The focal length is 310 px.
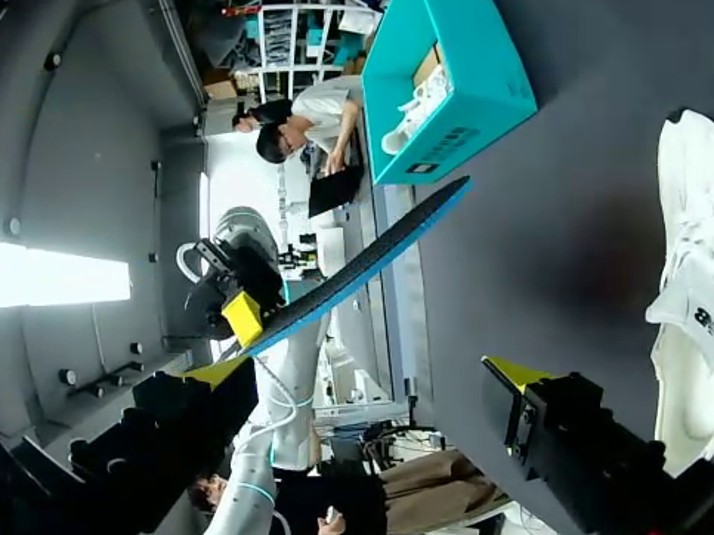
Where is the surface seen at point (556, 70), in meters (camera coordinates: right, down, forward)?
(0.251, -0.245, 0.272)

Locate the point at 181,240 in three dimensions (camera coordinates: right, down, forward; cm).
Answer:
(-279.1, -39.3, 434.9)

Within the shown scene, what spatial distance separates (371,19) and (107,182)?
11.932 feet

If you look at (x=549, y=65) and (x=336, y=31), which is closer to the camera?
(x=549, y=65)

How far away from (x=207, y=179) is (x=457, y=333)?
4.889 meters

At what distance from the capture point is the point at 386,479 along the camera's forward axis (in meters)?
1.147

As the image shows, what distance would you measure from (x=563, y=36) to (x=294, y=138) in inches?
60.24

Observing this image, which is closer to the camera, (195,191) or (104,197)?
(104,197)

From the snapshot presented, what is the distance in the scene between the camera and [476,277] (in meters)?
0.546

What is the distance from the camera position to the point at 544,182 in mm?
347

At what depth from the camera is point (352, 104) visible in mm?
1366

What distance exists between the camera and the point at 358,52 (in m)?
3.114

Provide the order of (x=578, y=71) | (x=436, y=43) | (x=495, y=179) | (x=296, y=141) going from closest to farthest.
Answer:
1. (x=578, y=71)
2. (x=495, y=179)
3. (x=436, y=43)
4. (x=296, y=141)

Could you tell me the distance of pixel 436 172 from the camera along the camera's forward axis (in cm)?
59.3

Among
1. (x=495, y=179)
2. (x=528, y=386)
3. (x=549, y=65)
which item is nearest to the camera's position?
(x=528, y=386)

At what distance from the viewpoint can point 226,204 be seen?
14.856ft

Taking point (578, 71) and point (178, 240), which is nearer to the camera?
point (578, 71)

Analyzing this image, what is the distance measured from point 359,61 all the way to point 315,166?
147.2cm

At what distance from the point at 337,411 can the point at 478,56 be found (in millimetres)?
2129

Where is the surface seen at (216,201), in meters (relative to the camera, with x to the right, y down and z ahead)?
(-2.242, -1.015, 4.507)

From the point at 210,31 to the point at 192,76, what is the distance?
1.697 metres

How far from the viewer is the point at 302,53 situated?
3293 mm

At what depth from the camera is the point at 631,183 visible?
0.703ft
